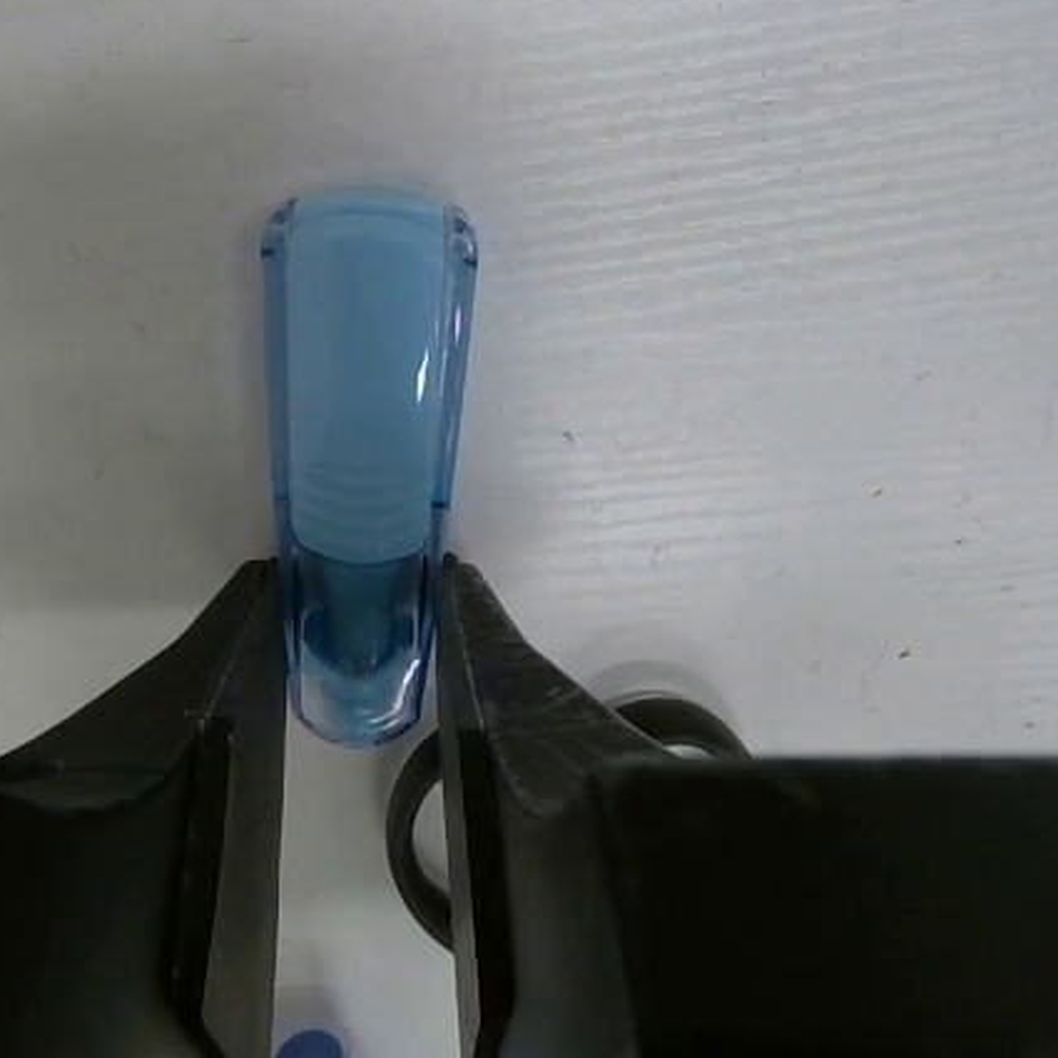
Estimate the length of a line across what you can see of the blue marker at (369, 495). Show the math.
Actual size ≈ 8.2 cm
Edges: (369, 190), (369, 743)
Size in the image = 743 - 190 = 553 px
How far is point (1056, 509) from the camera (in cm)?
14.6
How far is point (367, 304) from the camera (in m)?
0.121
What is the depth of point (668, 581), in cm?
15.1
